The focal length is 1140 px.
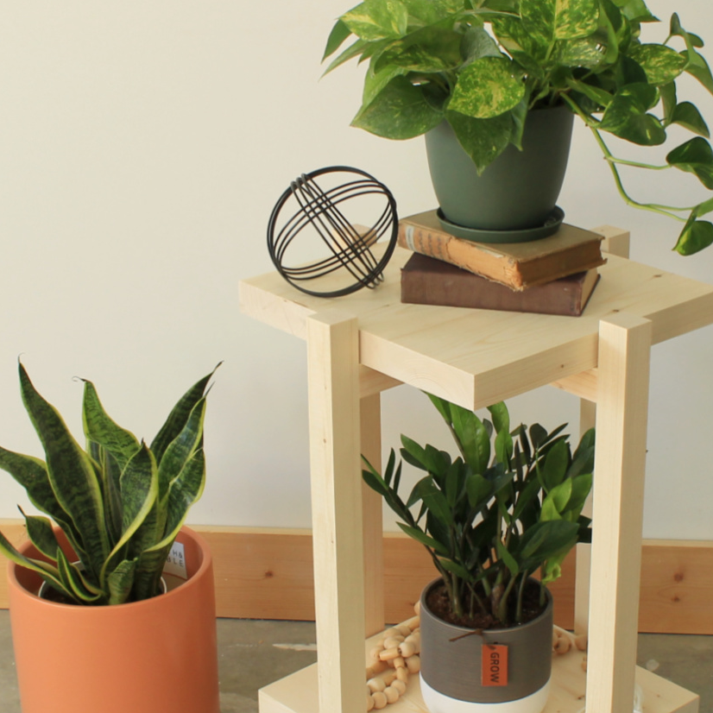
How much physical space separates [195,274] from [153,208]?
12 cm

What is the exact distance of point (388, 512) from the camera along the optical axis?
1.92 metres

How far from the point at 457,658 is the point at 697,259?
0.71 meters

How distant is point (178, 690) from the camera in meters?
1.50

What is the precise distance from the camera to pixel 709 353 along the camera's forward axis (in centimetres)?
171

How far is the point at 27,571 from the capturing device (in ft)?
5.14

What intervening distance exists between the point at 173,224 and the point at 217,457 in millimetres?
386

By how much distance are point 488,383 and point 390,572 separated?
0.87 metres

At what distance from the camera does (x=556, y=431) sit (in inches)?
54.6

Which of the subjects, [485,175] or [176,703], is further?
[176,703]

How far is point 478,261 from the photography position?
1203 mm

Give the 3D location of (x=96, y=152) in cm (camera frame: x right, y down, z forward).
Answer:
(-39, -30, 173)

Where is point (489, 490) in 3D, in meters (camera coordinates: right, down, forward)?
(0.15, 0.16, 1.31)

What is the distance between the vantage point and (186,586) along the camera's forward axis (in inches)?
58.2

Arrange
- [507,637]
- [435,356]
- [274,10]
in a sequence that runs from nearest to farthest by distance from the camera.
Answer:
1. [435,356]
2. [507,637]
3. [274,10]

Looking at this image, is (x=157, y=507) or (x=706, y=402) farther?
(x=706, y=402)

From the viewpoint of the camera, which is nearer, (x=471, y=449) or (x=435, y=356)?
(x=435, y=356)

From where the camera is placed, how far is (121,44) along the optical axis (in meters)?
1.68

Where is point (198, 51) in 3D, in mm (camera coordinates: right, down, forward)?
(-225, -436, 1668)

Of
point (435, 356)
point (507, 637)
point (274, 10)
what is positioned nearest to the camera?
point (435, 356)

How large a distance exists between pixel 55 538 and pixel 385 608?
612mm

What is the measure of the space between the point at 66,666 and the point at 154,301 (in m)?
0.59

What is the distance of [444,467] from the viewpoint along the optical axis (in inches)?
53.8
